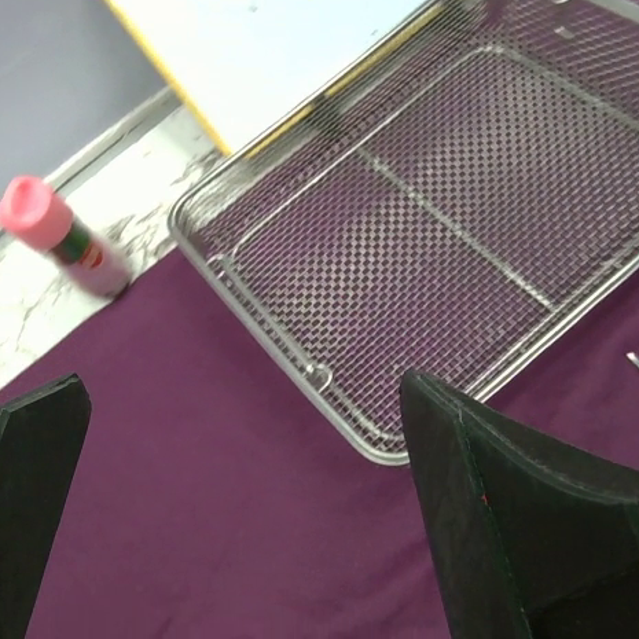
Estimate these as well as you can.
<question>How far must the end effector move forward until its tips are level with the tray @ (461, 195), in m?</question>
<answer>0.259</answer>
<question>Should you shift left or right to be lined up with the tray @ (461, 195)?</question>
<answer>right</answer>
